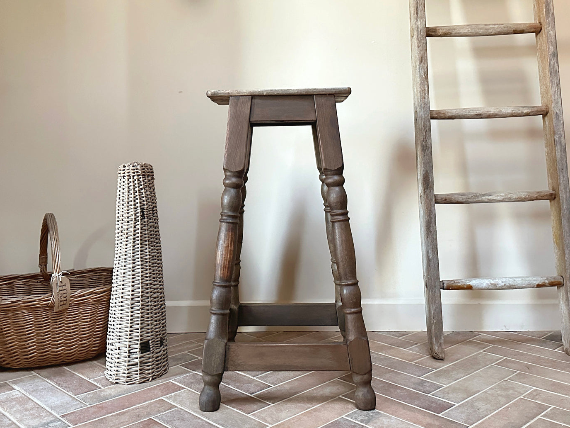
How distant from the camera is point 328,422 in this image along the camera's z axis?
1.16 meters

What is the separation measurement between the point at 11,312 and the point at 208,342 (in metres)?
0.74

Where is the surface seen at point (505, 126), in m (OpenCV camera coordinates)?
(0.96, -0.38, 1.97)

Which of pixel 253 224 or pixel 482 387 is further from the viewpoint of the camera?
pixel 253 224

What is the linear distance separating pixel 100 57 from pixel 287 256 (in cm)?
124

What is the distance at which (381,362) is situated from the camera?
160 centimetres

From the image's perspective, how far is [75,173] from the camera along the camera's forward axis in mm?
2030

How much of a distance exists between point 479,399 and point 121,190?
1.27 metres

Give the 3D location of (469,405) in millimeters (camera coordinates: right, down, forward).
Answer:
(510, 528, 1244)

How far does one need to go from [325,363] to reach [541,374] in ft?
2.50

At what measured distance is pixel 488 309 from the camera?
1.95 meters

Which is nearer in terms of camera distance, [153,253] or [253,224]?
[153,253]

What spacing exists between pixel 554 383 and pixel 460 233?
729 millimetres

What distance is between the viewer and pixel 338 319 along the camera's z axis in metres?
1.58

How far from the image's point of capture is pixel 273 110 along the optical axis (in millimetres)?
1288

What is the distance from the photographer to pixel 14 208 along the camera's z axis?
79.7 inches

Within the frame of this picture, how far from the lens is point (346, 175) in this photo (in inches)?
79.0

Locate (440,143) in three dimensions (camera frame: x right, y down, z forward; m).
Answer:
(0.68, -0.31, 1.98)

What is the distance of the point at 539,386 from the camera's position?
4.49 feet

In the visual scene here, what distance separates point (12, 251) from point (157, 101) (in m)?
0.94
